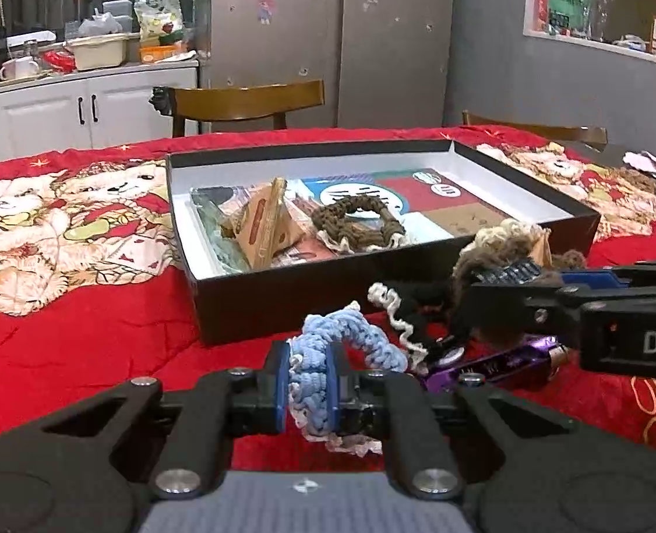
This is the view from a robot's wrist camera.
lens-to-point at x=181, y=42 distance: 158.5 cm
depth at the point at x=12, y=100: 130.5 cm
the point at x=602, y=122 camera distance: 106.5 cm
the point at x=405, y=192 vs the point at x=28, y=152 nearer: the point at x=405, y=192
camera depth of the point at x=421, y=470: 6.4 cm
the point at x=429, y=203 camera range: 38.9 cm
estimated 3D distance, the point at x=405, y=192 to the point at x=181, y=42: 161.5 cm
